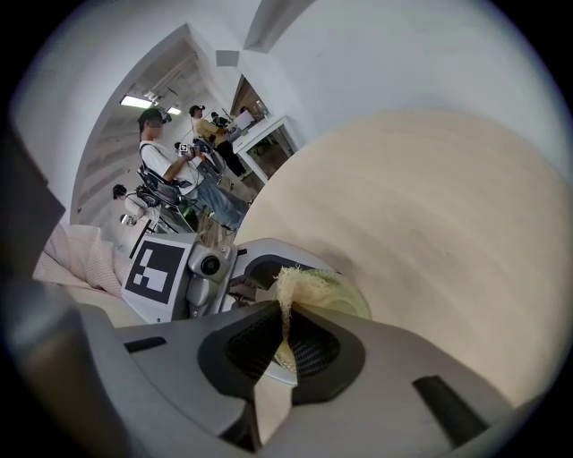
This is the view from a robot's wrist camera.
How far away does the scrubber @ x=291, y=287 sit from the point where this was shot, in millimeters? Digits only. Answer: 107
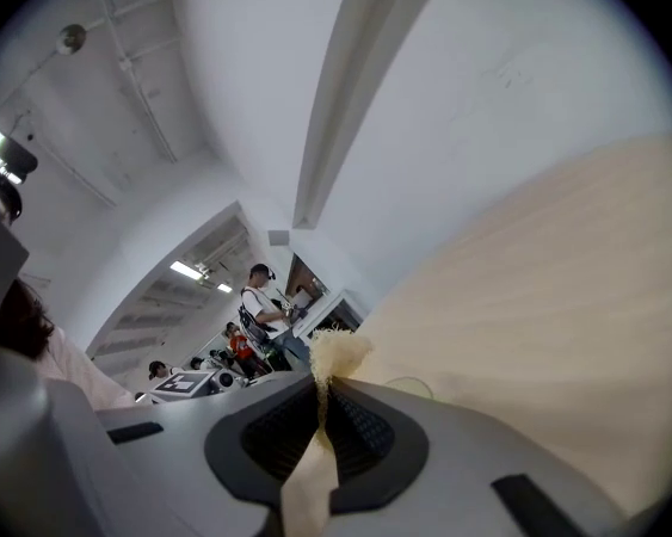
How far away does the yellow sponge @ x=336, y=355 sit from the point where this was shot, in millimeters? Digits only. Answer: 105
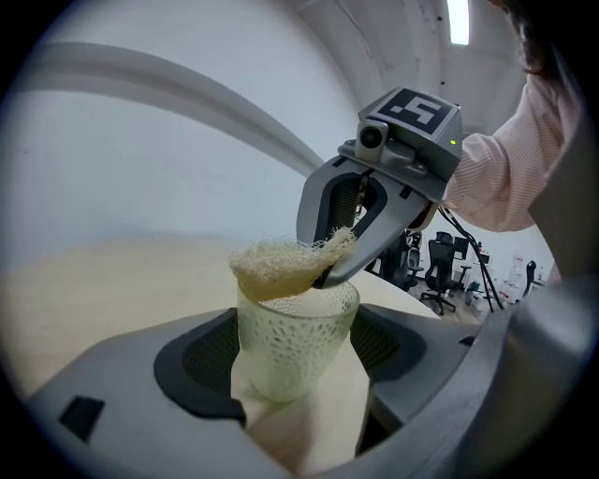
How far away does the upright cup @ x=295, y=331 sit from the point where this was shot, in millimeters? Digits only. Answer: 57
